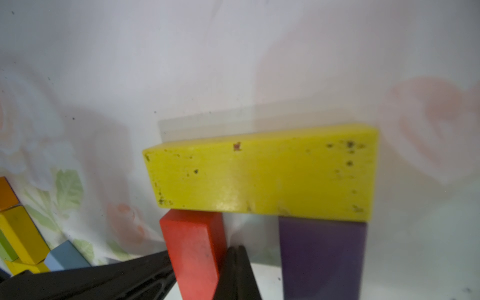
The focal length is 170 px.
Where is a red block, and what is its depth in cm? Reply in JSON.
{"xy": [194, 233], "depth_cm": 7.9}
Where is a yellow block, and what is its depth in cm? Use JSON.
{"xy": [304, 173], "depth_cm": 5.7}
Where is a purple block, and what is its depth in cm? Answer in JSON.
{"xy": [322, 247], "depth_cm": 6.3}
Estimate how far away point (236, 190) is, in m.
0.067
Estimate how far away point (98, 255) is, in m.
0.155
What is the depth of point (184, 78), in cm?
7.5
